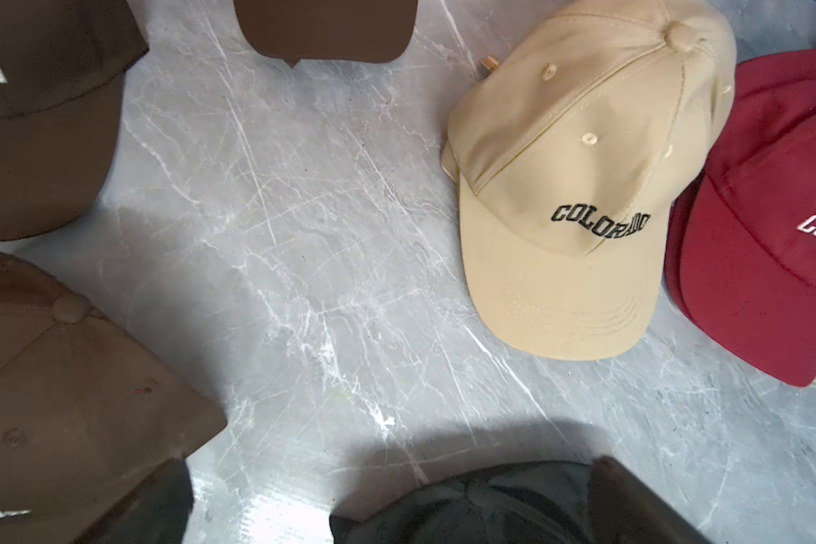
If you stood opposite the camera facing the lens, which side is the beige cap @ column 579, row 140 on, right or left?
left
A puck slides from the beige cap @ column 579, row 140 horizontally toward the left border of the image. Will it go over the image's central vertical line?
yes
